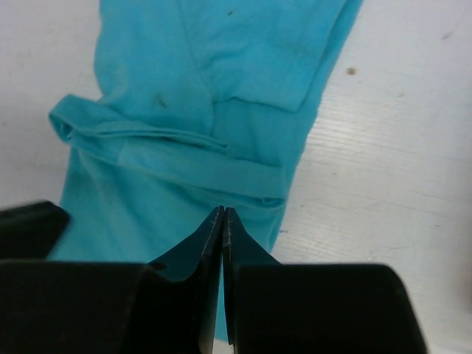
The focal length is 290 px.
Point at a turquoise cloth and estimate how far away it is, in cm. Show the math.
Position in the image: (212, 84)
Edge pixels: (56, 130), (308, 130)
Apparent span = 308 - 56 = 252 px
Real span ≈ 19.0 cm
Depth = focal length × real span / apparent span = 290 × 19.0 / 252 = 21.9 cm
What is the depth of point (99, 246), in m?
0.245
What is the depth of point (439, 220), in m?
0.241
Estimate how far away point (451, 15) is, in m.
0.215
